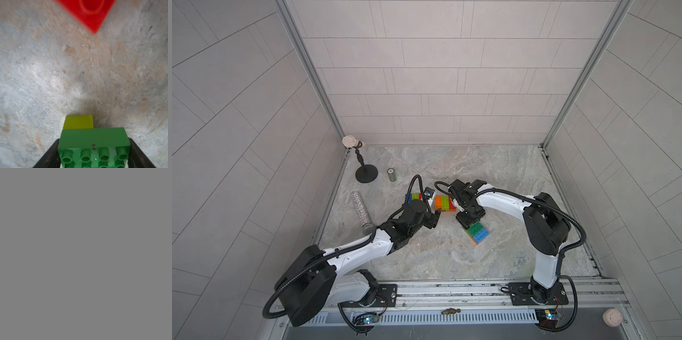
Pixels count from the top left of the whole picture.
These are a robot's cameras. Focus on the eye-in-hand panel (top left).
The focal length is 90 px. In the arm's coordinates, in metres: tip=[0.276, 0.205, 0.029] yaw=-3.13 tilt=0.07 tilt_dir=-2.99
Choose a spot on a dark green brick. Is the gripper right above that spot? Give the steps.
Dark green brick: pixel (93, 139)
Where the gripper would land: (92, 142)
Error right in the picture ~ 0.000 m
Error up in the picture ~ 0.015 m
Picture right, in the arm's axes = (cos(yaw), sin(yaw)) = (cos(-3.13), sin(-3.13)) = (-1.000, -0.012)
Picture up, in the arm's axes = (-sin(yaw), cos(yaw)) = (0.012, -1.000)
Move = error right * picture right + error up * picture up = 0.000 * (-1.000, -0.012) + 0.015 * (0.012, -1.000) = (0.000, -0.015) m
Goal = tip + move = (0.276, 0.205) + (0.000, -0.015) = (0.276, 0.190) m
Distance to move = sqrt(0.000**2 + (-0.015)**2) = 0.015 m
Lined up (within 0.02 m)? 0.015 < 0.02, so yes
